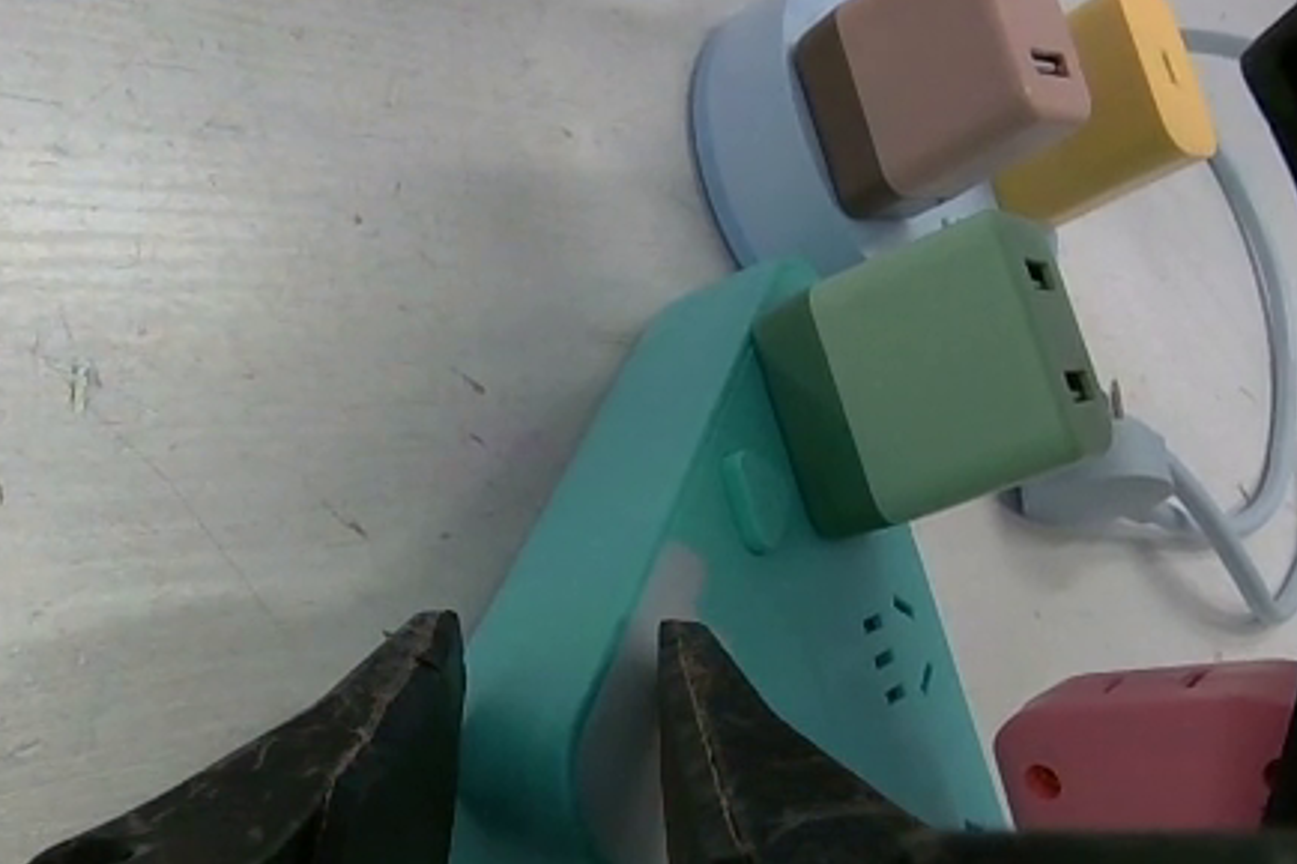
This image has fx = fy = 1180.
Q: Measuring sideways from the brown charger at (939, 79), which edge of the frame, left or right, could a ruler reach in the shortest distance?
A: right
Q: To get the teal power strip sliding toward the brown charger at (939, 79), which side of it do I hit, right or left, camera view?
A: left
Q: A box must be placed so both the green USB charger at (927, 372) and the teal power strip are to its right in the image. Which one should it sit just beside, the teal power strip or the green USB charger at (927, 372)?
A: the teal power strip
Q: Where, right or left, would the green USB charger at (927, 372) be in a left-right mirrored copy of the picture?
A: left
